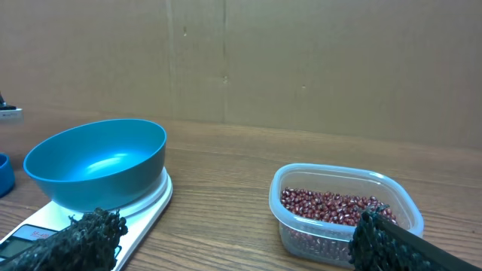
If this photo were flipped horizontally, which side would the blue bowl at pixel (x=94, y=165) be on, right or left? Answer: right
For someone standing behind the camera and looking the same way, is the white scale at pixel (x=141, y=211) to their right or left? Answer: left
